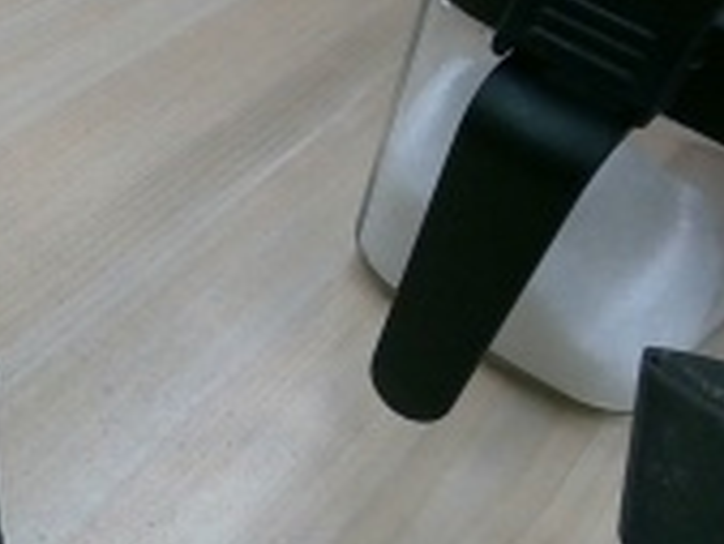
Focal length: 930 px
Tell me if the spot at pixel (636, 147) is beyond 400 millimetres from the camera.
No
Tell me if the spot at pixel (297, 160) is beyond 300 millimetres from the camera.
No
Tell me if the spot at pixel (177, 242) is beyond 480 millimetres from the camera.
No
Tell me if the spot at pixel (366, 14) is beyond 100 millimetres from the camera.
Yes
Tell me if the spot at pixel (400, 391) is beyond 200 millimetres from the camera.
No
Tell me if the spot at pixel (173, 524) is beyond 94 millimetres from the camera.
Yes
